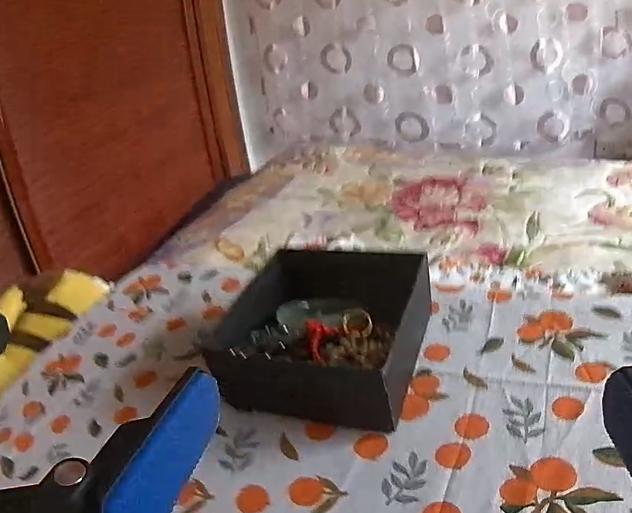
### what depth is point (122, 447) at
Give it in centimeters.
~8.1 centimeters

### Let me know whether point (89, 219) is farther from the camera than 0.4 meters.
yes

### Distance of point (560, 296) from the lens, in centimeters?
~34.7 centimeters

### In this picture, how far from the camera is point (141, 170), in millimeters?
~1180 millimeters

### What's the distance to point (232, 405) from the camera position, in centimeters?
~32.8 centimeters

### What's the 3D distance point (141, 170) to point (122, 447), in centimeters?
~120.7 centimeters

